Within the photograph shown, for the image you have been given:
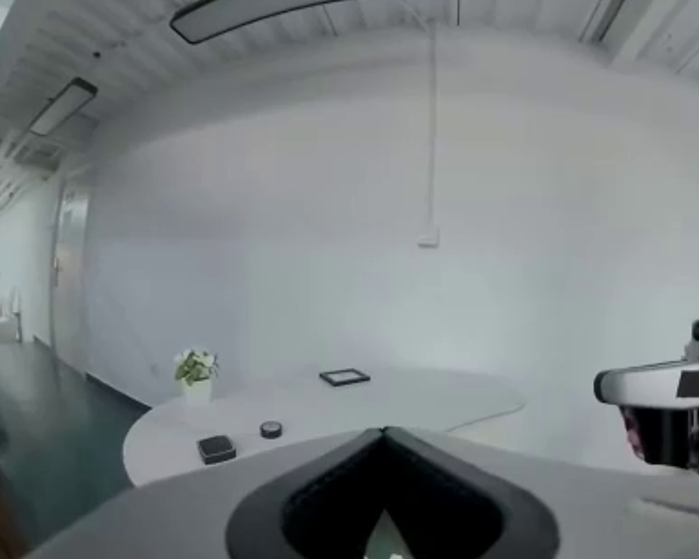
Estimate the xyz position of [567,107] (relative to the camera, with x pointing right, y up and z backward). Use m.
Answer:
(1.076, 0.911, -1.019)

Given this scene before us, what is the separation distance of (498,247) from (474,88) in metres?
0.86

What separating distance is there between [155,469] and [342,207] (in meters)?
1.22

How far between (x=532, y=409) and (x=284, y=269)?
1.40m

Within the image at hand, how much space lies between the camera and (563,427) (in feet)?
3.11

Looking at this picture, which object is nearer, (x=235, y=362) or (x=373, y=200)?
(x=373, y=200)

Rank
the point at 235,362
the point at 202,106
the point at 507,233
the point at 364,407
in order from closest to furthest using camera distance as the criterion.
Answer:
the point at 364,407 < the point at 507,233 < the point at 235,362 < the point at 202,106

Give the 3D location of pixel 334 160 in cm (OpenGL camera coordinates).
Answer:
(-8.3, 61.3, -136.7)

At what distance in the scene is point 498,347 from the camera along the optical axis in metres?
1.08

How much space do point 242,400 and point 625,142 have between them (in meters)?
2.02

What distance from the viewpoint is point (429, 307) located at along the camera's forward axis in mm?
1188

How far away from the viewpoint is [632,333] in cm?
87.5

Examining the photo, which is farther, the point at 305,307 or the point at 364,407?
the point at 305,307

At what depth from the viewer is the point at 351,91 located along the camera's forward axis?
4.475ft

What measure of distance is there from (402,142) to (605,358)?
1.44m

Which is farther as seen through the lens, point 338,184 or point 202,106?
point 202,106

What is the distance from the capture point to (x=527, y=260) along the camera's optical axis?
3.489 ft

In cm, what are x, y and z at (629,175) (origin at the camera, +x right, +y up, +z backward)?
(135.9, 55.6, -91.1)

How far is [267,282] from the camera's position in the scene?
1.45 meters

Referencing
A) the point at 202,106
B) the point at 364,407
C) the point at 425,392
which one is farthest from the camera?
the point at 202,106

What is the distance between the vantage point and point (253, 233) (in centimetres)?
149.0

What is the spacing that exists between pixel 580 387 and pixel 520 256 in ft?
2.26

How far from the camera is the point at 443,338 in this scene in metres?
1.16
